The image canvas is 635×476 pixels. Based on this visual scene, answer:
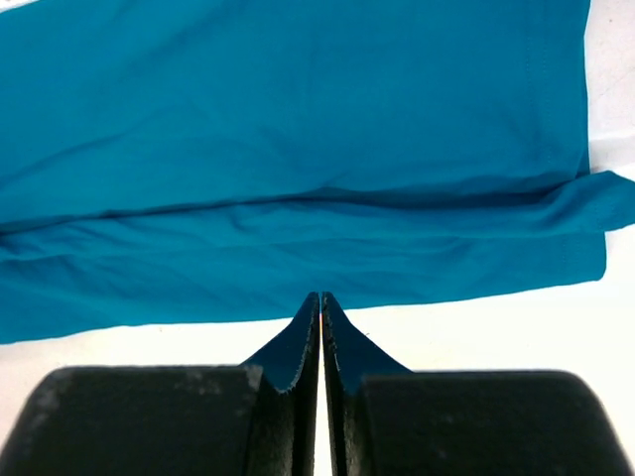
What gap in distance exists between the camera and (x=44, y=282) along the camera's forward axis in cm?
26.2

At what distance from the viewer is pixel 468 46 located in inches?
6.94

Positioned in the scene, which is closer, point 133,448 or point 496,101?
point 133,448

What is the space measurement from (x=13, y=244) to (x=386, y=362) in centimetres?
26.9

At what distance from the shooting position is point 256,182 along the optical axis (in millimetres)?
212

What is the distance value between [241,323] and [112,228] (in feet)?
0.338

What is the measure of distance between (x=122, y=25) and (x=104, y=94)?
0.036m

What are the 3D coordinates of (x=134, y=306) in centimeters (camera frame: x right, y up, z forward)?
(-13.1, -4.3, 26.5)

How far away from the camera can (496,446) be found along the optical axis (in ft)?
0.098

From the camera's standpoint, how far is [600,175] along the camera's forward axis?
0.608 ft

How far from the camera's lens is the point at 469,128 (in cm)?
19.1

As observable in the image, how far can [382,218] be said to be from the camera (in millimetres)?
203

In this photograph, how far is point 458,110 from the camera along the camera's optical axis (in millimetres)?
188

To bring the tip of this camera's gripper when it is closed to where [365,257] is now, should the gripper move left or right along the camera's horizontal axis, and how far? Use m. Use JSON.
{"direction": "right", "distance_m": 0.025}

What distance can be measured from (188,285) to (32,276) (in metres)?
0.109

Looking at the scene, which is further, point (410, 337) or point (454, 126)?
point (410, 337)

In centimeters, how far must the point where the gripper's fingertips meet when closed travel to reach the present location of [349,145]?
8.7

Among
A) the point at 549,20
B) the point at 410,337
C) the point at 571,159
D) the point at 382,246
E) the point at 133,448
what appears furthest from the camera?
the point at 410,337

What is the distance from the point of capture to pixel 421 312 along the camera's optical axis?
0.252m

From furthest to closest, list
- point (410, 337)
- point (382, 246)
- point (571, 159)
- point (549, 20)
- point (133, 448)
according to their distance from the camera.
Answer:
point (410, 337)
point (382, 246)
point (571, 159)
point (549, 20)
point (133, 448)

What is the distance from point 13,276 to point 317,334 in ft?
0.861

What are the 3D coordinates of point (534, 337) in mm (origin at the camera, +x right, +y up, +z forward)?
(135, -61, 251)

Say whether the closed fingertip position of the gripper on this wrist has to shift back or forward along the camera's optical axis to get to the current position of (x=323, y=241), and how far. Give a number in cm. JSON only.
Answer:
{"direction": "forward", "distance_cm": 8.1}

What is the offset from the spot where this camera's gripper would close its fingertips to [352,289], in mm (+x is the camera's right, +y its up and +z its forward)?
(18, -10, 92)

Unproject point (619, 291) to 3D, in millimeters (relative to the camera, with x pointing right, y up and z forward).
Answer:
(174, -28, 228)

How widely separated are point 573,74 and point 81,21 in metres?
0.234

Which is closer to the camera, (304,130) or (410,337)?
(304,130)
